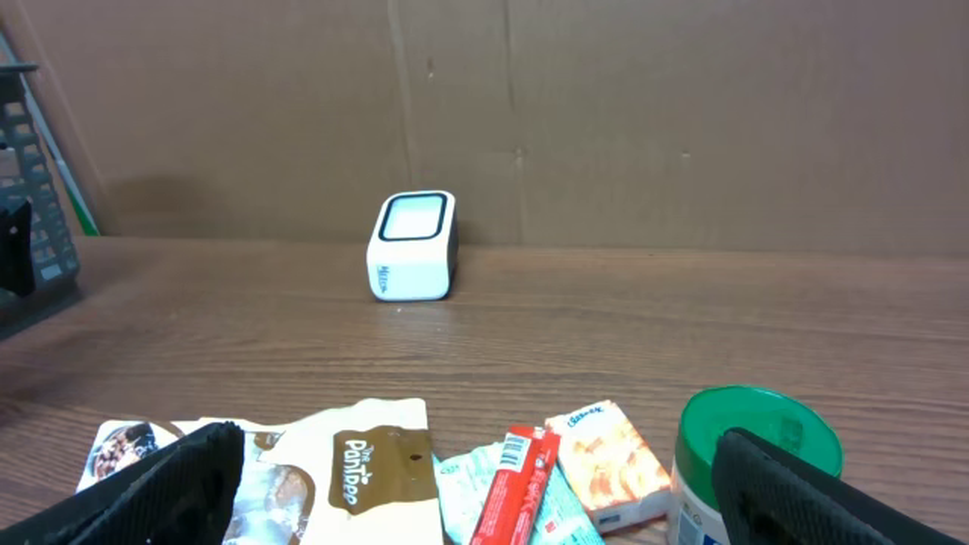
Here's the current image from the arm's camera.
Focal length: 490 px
| gripper advance to level with the green packet at (465, 471) | 15 centimetres |
| end effector lateral offset to the green lid at (748, 407) | Right 13 centimetres |
| sideways and up-down TCP shift to the green packet at (465, 471) | Left 1 centimetre, down 16 centimetres |
| the green lid at (748, 407) forward separation from the gripper tips along the tool axis | 11 centimetres |
| the red packet at (530, 448) offset from the gripper tips along pointing direction | 15 centimetres |
| side offset from the gripper to the red packet at (530, 448) | Right 3 centimetres |
